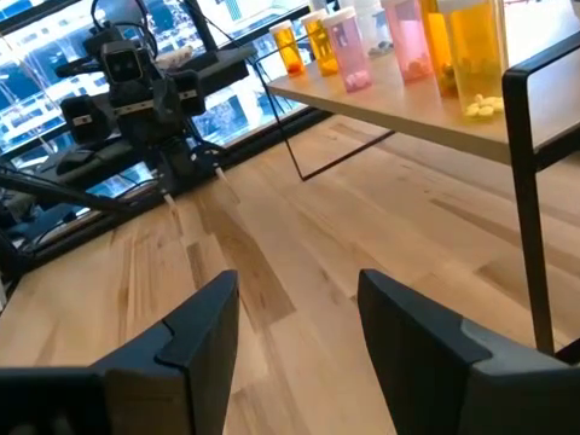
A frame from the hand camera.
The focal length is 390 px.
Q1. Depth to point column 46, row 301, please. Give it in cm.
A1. 55.9

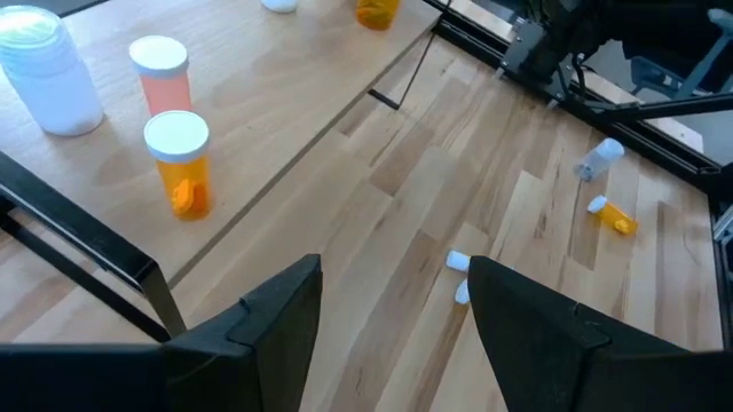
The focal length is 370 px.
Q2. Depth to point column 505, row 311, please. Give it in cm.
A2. 8.3

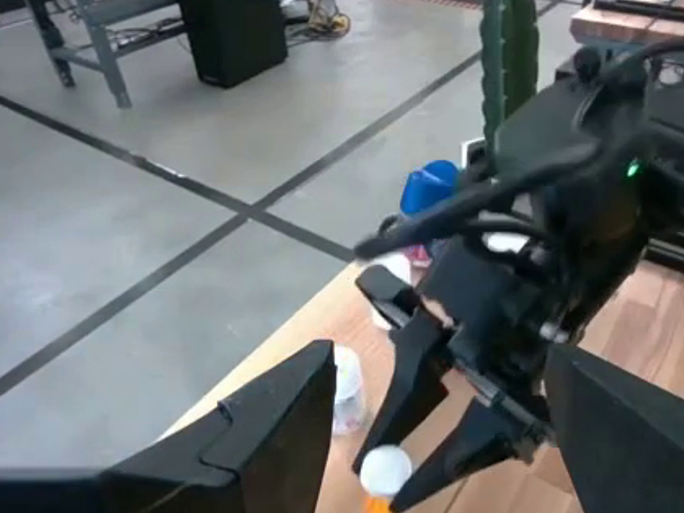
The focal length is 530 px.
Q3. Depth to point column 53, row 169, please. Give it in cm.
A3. 271.0

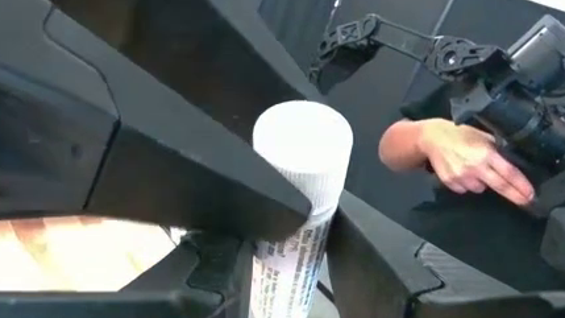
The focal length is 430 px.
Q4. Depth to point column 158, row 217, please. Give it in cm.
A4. 7.9

